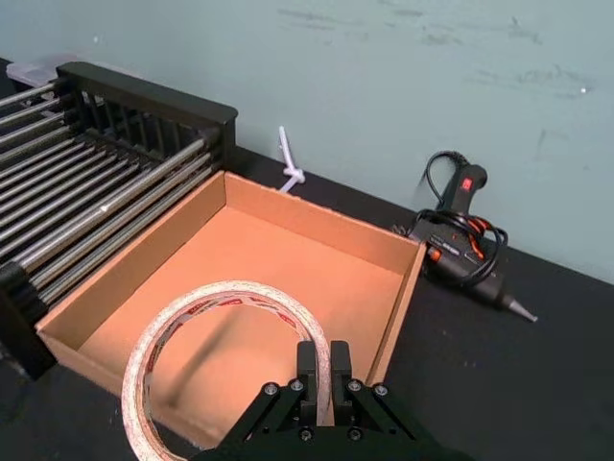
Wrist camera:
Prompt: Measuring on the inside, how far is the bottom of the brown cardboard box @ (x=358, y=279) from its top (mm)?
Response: 38

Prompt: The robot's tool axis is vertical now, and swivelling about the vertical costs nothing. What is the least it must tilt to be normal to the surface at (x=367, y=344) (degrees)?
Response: 1

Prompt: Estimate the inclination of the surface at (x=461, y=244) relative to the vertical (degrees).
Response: 64

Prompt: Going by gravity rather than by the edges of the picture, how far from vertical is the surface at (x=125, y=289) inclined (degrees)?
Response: 2

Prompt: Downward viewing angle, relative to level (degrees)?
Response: 42

